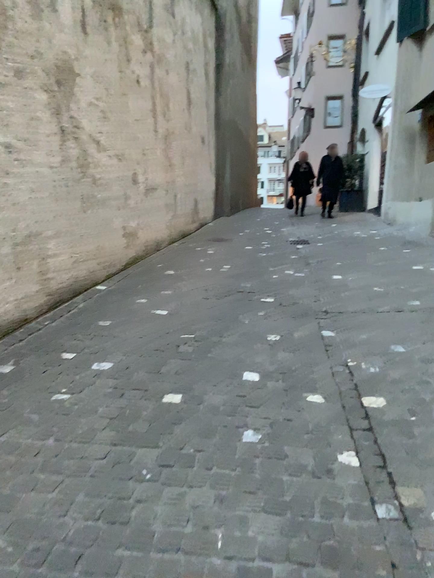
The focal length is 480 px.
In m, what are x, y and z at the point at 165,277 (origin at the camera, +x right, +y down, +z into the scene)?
(-0.53, -0.05, 4.95)

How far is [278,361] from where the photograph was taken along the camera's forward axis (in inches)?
117

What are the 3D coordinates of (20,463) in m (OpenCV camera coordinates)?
(-0.78, 0.72, 1.91)

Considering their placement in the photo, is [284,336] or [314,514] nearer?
[314,514]

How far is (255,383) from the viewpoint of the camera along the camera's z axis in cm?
267

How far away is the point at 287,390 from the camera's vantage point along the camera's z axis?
260cm

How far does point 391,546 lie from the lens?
5.06 feet

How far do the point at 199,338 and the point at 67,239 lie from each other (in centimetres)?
148

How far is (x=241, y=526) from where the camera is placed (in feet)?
5.26

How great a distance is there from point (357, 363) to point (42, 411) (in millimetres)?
1834

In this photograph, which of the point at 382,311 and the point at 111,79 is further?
the point at 111,79

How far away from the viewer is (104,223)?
4.68 meters

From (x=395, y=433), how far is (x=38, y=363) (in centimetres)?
201

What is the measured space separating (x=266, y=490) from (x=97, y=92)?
12.9ft

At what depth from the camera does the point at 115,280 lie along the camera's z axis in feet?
15.9

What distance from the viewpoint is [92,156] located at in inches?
172

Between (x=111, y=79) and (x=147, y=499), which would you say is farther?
(x=111, y=79)

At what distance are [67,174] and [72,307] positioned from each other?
1098 mm

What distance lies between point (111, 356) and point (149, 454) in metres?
1.09

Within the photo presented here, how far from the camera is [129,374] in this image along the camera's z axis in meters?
2.74

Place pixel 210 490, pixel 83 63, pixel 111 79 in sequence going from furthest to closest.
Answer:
pixel 111 79
pixel 83 63
pixel 210 490

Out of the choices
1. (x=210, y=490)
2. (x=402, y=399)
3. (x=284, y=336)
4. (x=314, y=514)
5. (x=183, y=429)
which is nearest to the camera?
(x=314, y=514)

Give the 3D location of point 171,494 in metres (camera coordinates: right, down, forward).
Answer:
(-0.16, 0.78, 1.75)
